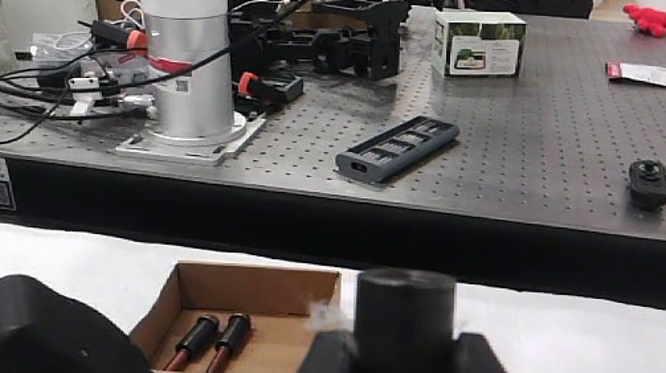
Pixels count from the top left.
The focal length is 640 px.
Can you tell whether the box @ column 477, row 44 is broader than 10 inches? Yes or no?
no

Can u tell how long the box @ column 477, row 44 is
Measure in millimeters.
162 millimeters

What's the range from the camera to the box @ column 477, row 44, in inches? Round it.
45 inches

